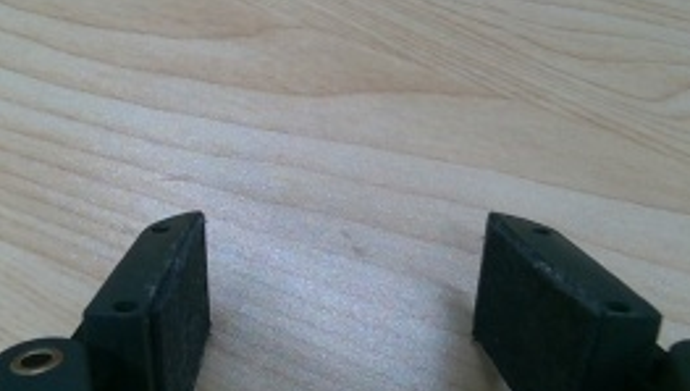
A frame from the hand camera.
the point at (261, 127) camera depth:
13.4 cm
the point at (499, 153) z distance from camera:
13.5 cm
depth reading for the point at (384, 347):
10.8 cm
the point at (284, 114) observed depth:
13.7 cm
greater camera distance (the point at (607, 363), the point at (72, 247)):
the point at (72, 247)
